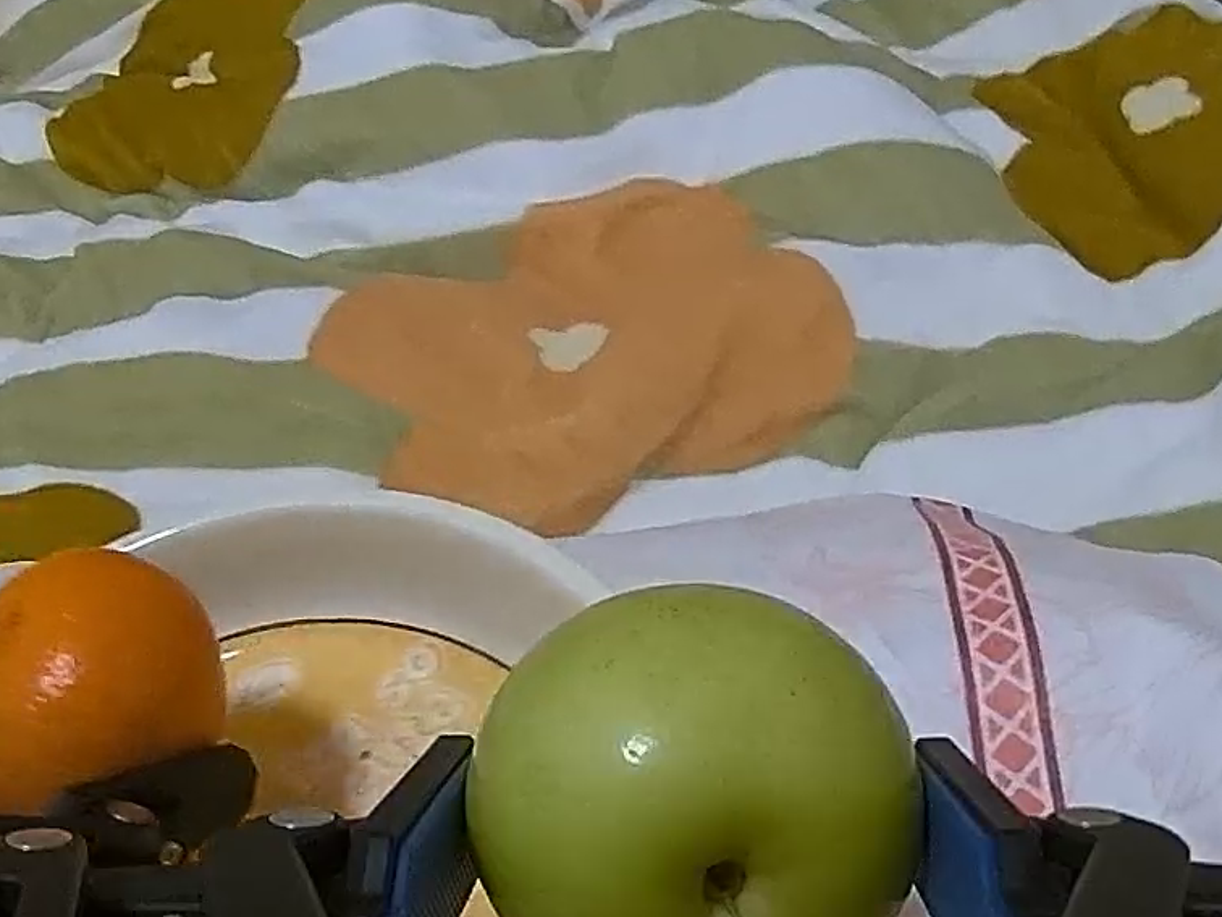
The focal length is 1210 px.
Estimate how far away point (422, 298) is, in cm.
64.4
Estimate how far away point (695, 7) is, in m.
0.73
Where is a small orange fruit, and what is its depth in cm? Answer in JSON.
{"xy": [88, 667], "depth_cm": 19.9}
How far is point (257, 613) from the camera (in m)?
0.27
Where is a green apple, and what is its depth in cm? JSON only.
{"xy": [689, 777], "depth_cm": 11.2}
